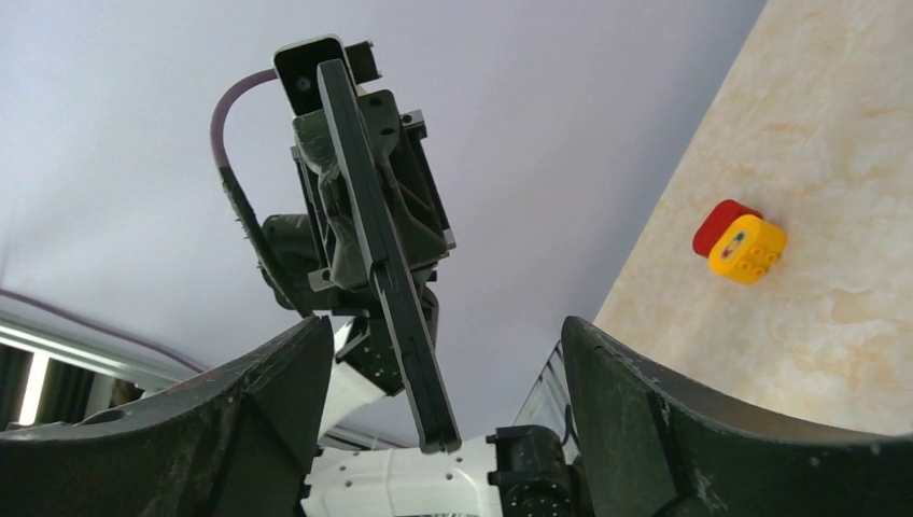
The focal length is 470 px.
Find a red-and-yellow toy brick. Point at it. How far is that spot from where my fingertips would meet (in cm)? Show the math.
Where the fingertips would meet: pixel (444, 326), depth ≈ 14.9 cm
Red-and-yellow toy brick: pixel (749, 247), depth ≈ 41.5 cm
Ahead = object depth − fingertip depth = 41.5 − 14.9 = 26.6 cm
Right of the fingertips ≈ 26.7 cm
Down from the fingertips ≈ -3.3 cm
Straight-line distance = √(ahead² + right² + down²) = √(26.6² + 26.7² + (-3.3)²) = 37.8 cm
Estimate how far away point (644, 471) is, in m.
0.085
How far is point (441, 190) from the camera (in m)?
0.689
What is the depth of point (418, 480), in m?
0.447
